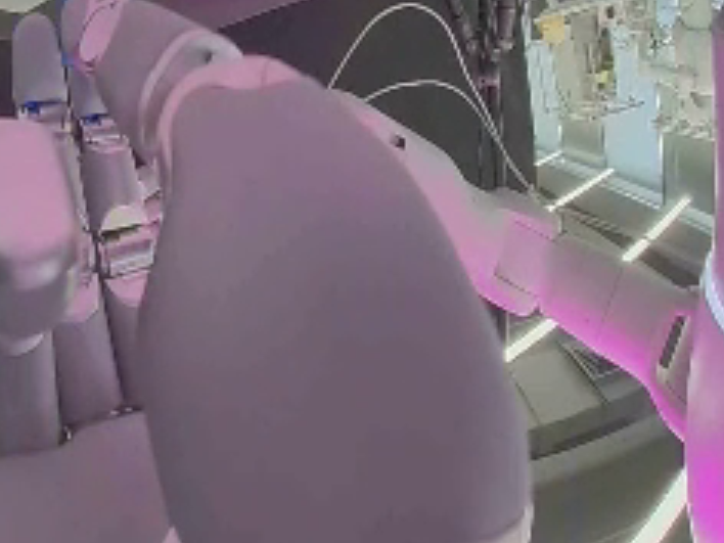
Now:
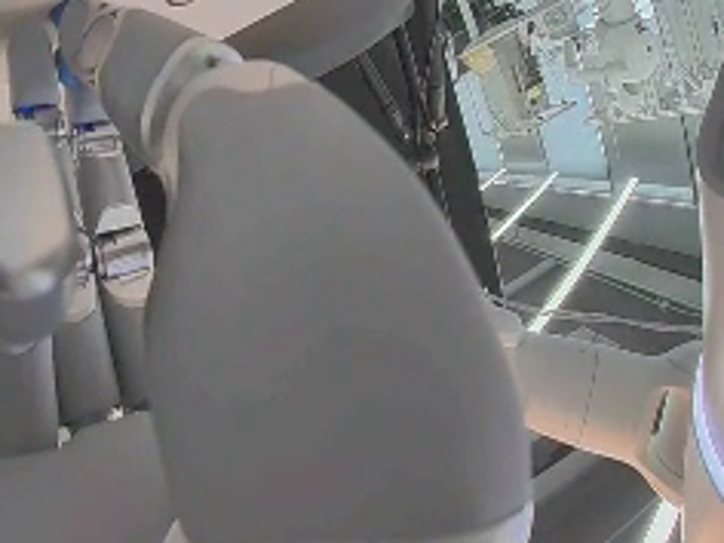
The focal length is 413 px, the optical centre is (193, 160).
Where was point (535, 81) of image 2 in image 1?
[606, 65]
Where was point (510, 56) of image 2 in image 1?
[585, 34]
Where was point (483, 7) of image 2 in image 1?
out of view
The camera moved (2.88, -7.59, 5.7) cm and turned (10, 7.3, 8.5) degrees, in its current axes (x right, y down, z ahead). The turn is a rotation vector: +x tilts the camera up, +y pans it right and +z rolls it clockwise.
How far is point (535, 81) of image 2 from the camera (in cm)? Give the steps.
In image 1: (606, 65)
Lens distortion: too large to triangulate
Depth ≈ 251.7 cm
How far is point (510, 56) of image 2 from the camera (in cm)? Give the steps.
In image 1: (585, 34)
Lens distortion: too large to triangulate
Depth ≈ 249.9 cm
